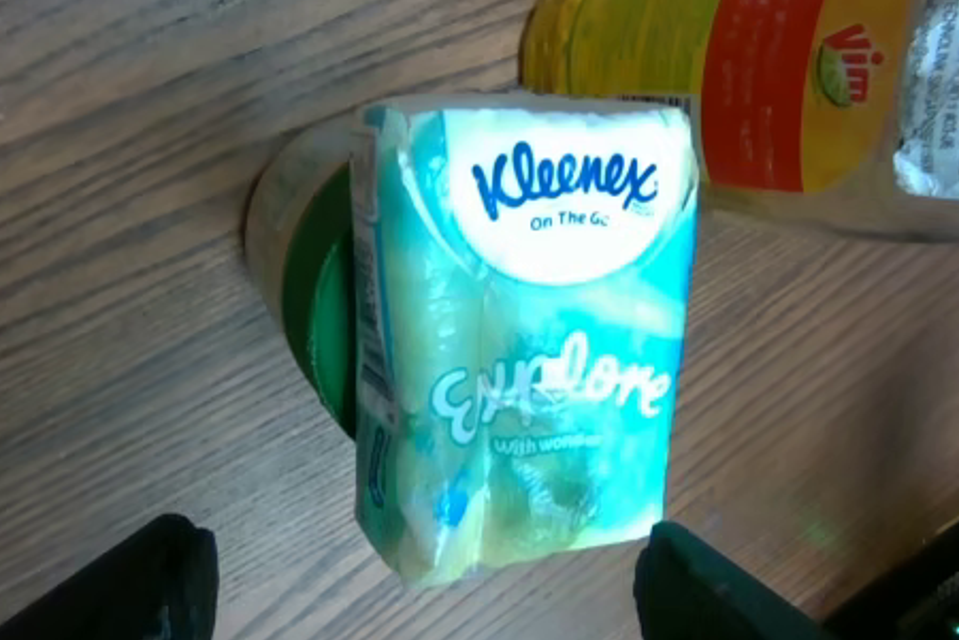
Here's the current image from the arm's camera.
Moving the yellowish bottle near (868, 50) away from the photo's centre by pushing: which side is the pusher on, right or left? left
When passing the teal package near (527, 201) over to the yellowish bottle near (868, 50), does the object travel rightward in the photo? yes
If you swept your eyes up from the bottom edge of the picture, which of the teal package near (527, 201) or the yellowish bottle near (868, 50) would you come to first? the teal package
